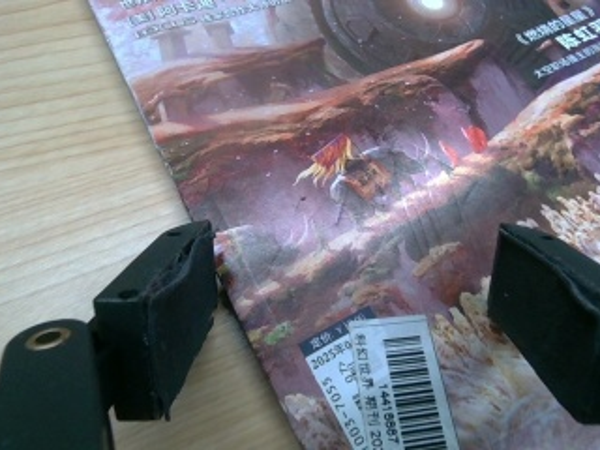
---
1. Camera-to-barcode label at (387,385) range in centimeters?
Roughly 8.9cm.
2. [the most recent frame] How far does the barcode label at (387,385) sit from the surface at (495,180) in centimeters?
Roughly 6.7cm.
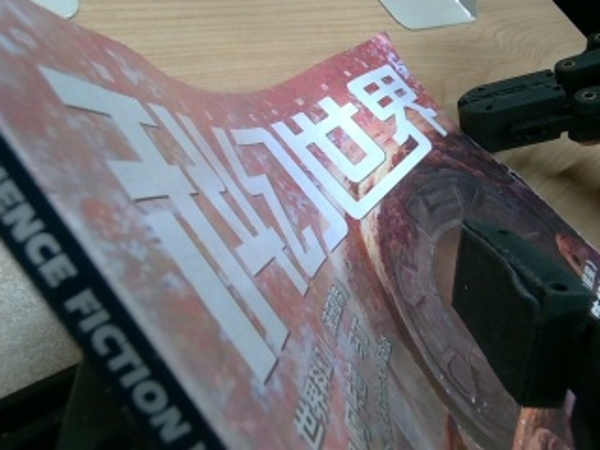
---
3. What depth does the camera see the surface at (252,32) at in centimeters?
Roughly 16.2cm.
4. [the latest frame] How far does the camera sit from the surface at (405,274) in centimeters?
Roughly 12.5cm.
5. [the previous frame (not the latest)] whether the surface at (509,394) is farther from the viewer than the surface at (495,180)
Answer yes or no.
No.
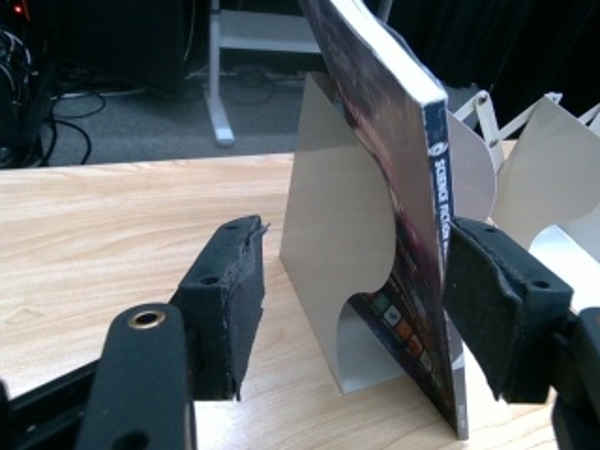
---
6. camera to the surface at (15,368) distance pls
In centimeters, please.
Roughly 26.7cm.
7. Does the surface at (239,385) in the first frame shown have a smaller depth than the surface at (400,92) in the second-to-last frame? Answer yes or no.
Yes.
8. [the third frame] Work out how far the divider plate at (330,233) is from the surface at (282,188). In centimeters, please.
Roughly 19.0cm.
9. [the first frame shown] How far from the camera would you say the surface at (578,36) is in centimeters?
Roughly 15.9cm.
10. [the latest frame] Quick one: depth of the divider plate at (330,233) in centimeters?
Roughly 26.4cm.
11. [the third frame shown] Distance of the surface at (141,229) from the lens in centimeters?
Roughly 37.0cm.
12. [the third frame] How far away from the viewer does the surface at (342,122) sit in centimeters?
Roughly 23.0cm.
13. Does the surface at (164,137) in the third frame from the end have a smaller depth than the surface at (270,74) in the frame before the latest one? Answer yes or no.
Yes.
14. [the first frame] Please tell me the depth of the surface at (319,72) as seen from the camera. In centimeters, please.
Roughly 13.5cm.
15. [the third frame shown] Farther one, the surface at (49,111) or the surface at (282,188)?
The surface at (49,111).
